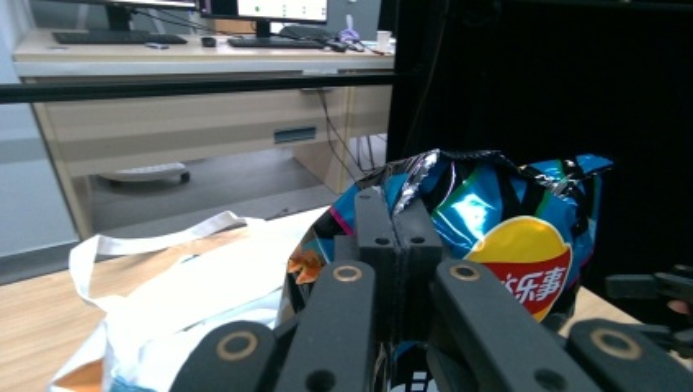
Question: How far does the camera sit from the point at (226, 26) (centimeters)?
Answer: Roughly 182.5 centimeters.

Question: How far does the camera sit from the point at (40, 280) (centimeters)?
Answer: Roughly 46.6 centimeters.

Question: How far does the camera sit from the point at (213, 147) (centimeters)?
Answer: Roughly 153.7 centimeters.

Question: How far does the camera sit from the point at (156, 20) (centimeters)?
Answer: Roughly 168.8 centimeters.

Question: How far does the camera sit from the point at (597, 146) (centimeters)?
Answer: Roughly 114.9 centimeters.

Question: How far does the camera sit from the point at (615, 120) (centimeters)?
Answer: Roughly 109.2 centimeters.

